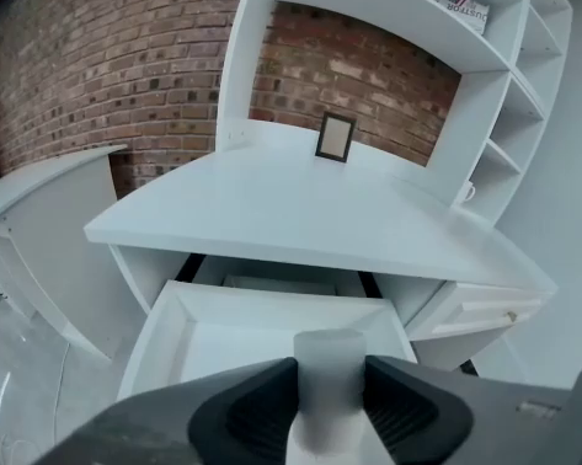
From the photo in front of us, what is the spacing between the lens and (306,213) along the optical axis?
208 mm

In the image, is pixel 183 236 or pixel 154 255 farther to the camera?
pixel 154 255

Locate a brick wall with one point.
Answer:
[85, 68]

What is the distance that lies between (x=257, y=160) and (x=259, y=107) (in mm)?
370

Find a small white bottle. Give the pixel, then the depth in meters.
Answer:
(329, 369), 0.073 meters

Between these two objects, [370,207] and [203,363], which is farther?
[370,207]

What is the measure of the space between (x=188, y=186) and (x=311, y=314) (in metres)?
0.234

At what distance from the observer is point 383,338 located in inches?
8.38

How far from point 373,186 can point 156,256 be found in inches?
17.04

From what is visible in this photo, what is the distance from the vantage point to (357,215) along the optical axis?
228mm

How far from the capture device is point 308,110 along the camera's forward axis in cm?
62.9

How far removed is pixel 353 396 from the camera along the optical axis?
7.2cm

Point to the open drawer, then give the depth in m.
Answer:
(171, 338), 0.199 m

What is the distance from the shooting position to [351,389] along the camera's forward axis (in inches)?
2.84

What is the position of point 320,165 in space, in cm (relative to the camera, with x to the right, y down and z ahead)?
(7.4, -17.9, 48.3)

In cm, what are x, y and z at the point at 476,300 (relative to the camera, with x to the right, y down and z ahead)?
(26.1, 8.9, 17.3)

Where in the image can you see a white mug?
[468, 191]

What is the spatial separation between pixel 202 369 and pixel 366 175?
57.6 centimetres

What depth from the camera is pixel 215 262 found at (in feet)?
1.283

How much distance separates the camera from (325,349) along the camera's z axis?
0.247ft
